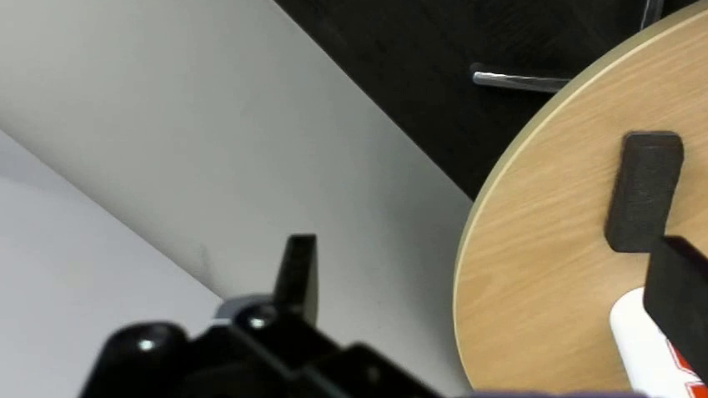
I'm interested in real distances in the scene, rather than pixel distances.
dist the point at x=203, y=213 to the point at x=223, y=209:
33 mm
the point at x=223, y=209 to the point at x=72, y=253 depth separation:
207 mm
the point at x=203, y=213 camera distance:
678 mm
viewer distance to the point at x=454, y=48:
1336 mm
camera depth of the point at x=198, y=308:
566 mm
